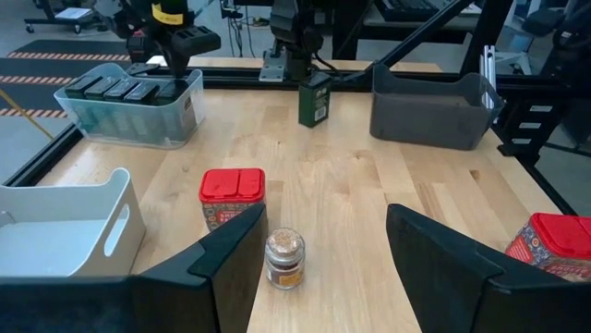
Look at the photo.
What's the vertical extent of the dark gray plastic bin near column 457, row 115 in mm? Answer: 78
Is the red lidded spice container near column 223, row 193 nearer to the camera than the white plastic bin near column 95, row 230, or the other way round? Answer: red lidded spice container
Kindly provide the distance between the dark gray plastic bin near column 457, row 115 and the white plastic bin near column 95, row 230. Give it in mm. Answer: 520
